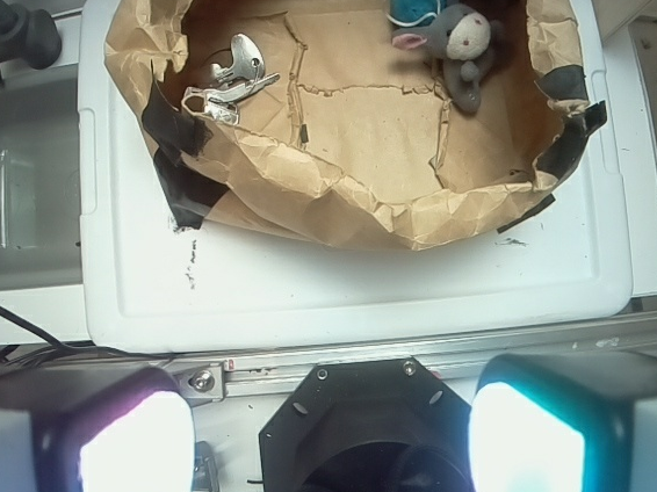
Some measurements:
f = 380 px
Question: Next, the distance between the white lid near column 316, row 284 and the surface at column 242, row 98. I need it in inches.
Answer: ~6.1 inches.

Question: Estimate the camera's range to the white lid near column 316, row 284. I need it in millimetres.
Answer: ~290 millimetres.

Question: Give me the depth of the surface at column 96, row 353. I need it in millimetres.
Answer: ~303 millimetres.

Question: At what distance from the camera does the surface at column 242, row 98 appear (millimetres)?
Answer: ~292 millimetres.

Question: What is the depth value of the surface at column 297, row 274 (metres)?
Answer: ~0.290 metres.

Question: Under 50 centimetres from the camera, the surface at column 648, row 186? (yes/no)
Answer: Yes.

